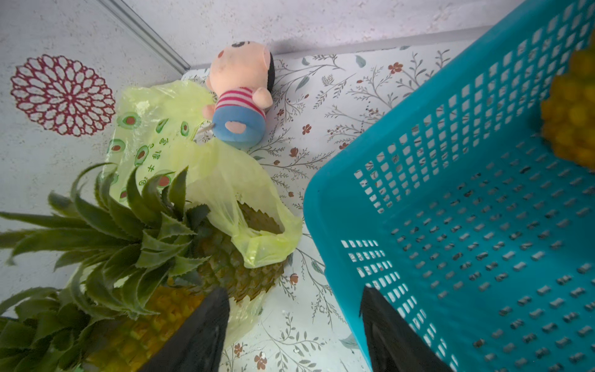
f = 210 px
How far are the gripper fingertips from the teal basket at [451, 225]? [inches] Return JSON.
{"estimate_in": 7.3}

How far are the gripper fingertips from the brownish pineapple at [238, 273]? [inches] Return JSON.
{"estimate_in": 4.6}

